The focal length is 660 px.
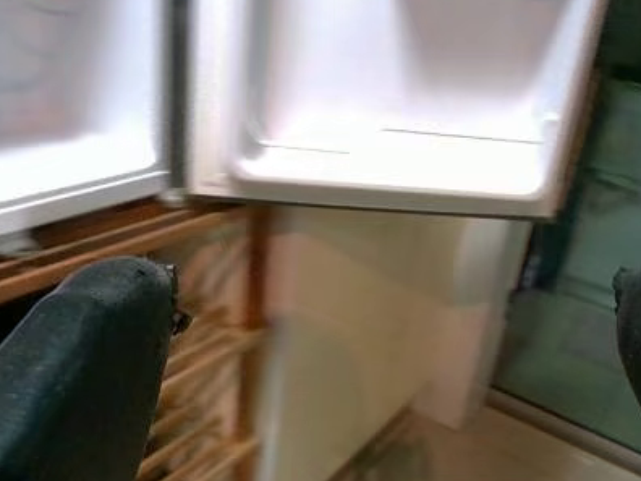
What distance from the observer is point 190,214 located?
0.645m

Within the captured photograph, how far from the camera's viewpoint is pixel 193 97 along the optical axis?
0.598m

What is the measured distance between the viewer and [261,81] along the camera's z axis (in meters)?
0.580

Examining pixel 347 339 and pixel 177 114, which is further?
pixel 347 339

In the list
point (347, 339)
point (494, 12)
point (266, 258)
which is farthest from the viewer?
point (347, 339)

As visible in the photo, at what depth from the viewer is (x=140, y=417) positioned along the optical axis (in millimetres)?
88

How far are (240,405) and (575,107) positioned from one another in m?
0.535

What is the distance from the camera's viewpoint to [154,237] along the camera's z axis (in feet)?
1.962

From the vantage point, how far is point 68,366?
2.66 inches

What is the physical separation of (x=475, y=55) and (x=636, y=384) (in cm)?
53.9

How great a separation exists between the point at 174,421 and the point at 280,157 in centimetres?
39.8

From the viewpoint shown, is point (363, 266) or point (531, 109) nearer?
point (531, 109)

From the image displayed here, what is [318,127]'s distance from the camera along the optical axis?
2.008 ft

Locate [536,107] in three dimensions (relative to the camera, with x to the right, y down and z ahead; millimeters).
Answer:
(201, -124, 598)

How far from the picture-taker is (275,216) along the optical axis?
27.99 inches

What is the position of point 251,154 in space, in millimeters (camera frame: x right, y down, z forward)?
(-62, -79, 599)

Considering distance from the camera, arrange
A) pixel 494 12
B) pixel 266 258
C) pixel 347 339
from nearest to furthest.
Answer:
pixel 494 12 < pixel 266 258 < pixel 347 339

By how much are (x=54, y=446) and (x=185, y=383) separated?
749 millimetres

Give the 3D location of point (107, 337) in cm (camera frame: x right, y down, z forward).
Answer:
(-2.4, 1.1, 7.5)

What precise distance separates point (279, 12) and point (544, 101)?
0.253 m

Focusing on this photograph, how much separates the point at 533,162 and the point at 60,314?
578mm

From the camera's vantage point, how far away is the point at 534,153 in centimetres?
60.1
